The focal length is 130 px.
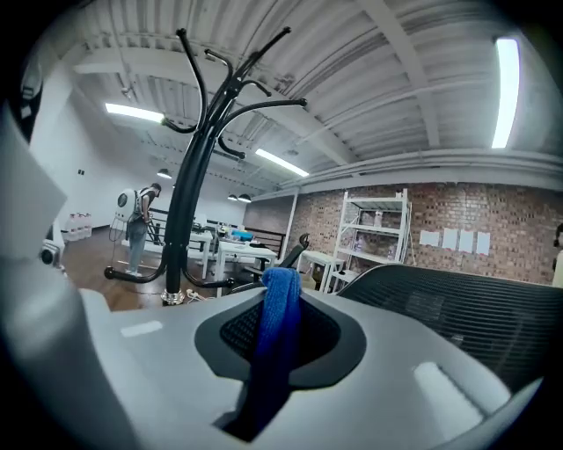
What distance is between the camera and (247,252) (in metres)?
1.837

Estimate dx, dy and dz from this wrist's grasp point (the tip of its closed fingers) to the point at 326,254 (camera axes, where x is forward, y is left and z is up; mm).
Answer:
(3003, -1074, -733)

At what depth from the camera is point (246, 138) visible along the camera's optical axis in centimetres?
275.9

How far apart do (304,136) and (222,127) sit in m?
2.080

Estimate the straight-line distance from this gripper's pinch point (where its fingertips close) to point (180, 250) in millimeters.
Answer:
235

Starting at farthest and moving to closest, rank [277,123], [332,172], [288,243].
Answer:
[288,243], [332,172], [277,123]

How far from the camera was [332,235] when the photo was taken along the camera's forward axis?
3.070 metres

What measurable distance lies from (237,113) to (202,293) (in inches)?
86.12

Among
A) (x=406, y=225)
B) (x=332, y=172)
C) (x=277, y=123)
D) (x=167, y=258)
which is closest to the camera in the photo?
(x=167, y=258)

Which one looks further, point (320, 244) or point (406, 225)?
point (320, 244)

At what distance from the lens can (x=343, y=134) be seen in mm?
2050

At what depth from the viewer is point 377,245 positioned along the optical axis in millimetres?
2130

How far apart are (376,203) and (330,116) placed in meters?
1.575

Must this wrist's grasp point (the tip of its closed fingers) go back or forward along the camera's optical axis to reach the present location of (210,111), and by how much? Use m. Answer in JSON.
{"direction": "forward", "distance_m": 0.115}

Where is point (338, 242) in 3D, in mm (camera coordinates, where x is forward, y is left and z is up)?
(2183, -952, -342)

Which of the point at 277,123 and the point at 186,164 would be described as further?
the point at 277,123

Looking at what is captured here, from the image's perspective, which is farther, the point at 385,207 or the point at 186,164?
the point at 385,207

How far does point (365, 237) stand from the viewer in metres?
2.362

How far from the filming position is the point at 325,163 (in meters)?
3.089

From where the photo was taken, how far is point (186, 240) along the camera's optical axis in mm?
235

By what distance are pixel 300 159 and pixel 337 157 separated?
1.144 m

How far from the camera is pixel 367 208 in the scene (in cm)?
242.2

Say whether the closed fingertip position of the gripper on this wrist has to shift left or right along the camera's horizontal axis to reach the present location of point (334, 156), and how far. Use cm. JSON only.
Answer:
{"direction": "right", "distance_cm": 98.2}

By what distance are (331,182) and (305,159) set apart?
90.4 cm

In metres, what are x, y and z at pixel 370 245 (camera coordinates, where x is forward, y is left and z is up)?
(2.247, -1.670, -0.445)

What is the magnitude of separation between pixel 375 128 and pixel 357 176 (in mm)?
1198

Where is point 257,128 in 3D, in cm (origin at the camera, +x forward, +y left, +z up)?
(236.5, 52.7, 191.7)
